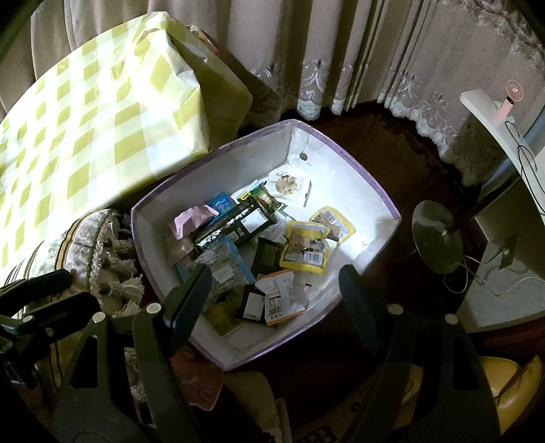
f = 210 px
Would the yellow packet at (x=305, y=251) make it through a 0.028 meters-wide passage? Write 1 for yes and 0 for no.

0

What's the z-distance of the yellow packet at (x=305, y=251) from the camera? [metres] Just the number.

0.327

